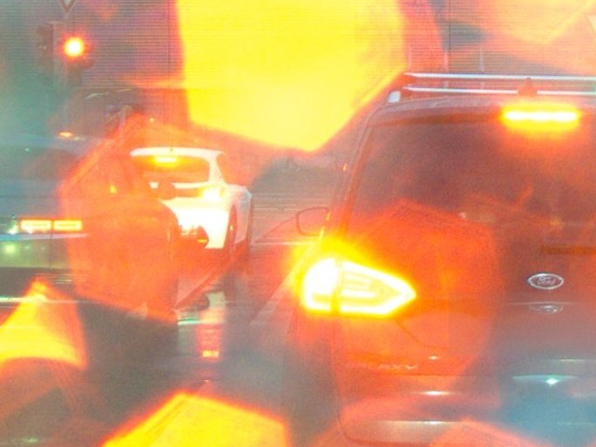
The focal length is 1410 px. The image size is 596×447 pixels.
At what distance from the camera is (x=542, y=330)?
4583 millimetres

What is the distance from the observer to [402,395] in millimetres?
4660

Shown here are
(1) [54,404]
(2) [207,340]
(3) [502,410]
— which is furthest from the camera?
(2) [207,340]

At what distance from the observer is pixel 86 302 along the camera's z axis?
1017 cm

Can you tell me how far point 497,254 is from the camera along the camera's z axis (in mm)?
4686

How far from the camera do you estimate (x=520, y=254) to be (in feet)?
15.2

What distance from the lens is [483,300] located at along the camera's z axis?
15.3ft

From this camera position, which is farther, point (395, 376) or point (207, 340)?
point (207, 340)

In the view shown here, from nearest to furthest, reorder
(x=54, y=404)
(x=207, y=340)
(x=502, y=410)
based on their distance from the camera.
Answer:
(x=502, y=410) → (x=54, y=404) → (x=207, y=340)

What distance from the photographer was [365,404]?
4.86 meters

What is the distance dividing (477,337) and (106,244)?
19.6ft

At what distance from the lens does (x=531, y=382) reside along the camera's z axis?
15.1 feet

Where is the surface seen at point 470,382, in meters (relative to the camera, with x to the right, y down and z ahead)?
(0.56, 0.50, 4.63)

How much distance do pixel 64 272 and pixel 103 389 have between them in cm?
82

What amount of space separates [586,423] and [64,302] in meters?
6.09

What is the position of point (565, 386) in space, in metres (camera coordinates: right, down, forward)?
(0.87, 0.51, 4.57)

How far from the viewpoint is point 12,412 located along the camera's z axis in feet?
33.4

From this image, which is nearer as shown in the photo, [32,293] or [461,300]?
[461,300]

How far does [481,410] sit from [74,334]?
5.94m

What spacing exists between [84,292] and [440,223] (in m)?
5.74

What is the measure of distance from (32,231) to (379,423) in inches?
233

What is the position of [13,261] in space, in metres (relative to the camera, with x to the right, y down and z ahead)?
(-1.93, 0.24, 10.11)

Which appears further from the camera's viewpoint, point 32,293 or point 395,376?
point 32,293
